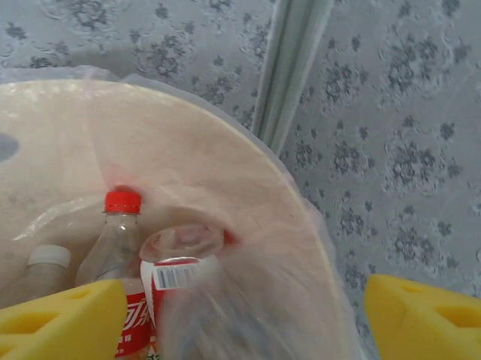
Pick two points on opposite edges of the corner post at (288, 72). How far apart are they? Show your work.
Actual size: about 5.5 cm
Edge pixels: (264, 65), (306, 77)
Size in the image = sqrt((306 - 264)^2 + (77 - 65)^2) = 44 px
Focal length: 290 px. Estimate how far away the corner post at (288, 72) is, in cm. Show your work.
Distance = focal length * actual size / size in the image = 290 * 5.5 / 44 = 36.2 cm
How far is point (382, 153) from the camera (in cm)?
28.3
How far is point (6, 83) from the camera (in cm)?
16.3
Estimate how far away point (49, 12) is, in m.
0.23
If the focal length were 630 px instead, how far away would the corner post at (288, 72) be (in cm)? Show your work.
Distance = focal length * actual size / size in the image = 630 * 5.5 / 44 = 78.8 cm
